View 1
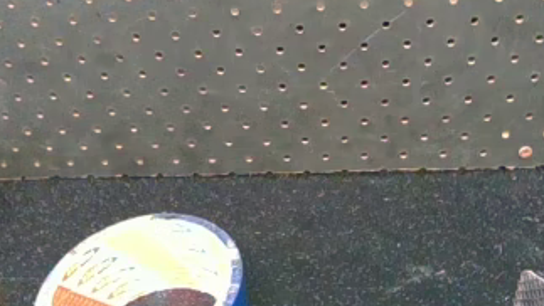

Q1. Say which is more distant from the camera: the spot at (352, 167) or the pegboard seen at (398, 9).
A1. the spot at (352, 167)

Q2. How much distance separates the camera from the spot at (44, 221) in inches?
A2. 14.3 inches

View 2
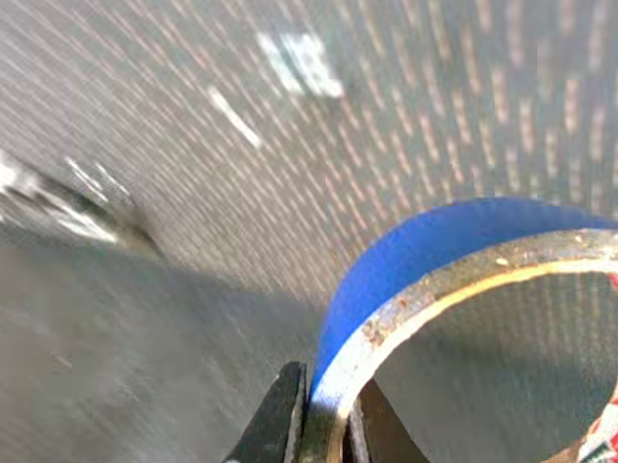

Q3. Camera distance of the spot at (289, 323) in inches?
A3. 14.0 inches

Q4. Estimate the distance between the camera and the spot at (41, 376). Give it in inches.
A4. 14.8 inches

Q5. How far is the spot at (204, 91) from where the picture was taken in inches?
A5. 8.4 inches

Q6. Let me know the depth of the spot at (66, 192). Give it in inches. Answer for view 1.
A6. 15.1 inches

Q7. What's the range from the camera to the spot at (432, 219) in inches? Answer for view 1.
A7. 13.1 inches

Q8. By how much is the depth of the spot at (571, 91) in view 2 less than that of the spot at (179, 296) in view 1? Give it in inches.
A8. 5.9 inches

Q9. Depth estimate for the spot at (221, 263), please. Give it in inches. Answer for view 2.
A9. 15.2 inches

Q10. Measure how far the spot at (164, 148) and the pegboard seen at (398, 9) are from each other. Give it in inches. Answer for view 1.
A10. 7.0 inches

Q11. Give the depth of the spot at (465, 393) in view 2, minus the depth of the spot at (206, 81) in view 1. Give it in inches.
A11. -2.6 inches

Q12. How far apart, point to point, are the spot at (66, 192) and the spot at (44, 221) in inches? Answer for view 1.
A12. 1.1 inches

